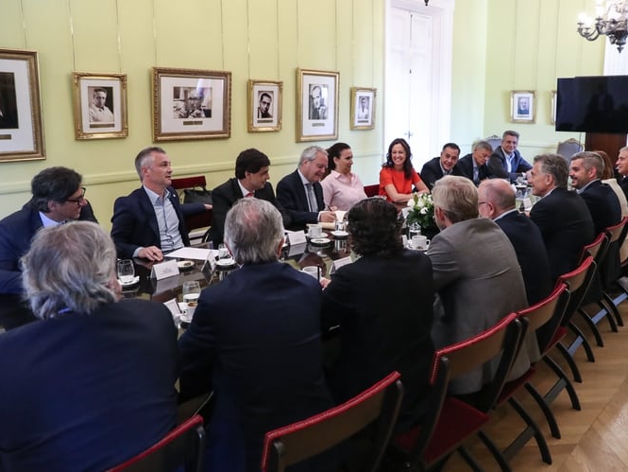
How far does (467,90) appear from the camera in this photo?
10.2 m

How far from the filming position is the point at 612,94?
861 cm

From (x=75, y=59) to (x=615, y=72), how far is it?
779cm

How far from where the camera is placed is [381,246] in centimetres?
221

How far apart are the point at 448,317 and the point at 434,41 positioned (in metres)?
7.82

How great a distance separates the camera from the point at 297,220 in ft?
15.4

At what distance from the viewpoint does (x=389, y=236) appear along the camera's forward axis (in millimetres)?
2223

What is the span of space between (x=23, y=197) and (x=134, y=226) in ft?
6.33

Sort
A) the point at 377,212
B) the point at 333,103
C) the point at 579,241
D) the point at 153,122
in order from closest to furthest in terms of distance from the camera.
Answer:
the point at 377,212 → the point at 579,241 → the point at 153,122 → the point at 333,103

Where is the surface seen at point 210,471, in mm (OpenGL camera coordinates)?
(-336, -762, -1906)

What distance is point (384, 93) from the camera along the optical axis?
8.54m

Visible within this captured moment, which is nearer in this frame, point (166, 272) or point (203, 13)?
point (166, 272)

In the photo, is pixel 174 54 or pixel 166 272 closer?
pixel 166 272

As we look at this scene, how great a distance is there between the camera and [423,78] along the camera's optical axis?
31.0 feet

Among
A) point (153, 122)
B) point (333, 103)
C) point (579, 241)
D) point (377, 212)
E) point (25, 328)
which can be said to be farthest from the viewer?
point (333, 103)

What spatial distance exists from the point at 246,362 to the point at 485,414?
113cm

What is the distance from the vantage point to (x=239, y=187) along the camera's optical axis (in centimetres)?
437

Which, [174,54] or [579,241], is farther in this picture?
[174,54]

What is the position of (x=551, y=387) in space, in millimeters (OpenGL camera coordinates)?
(1522, -970, -3732)

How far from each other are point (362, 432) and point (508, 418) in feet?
4.73

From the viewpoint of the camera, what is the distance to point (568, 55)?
9.43 metres

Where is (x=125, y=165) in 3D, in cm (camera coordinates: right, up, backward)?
(-185, 69, -577)

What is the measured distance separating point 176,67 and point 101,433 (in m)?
5.10
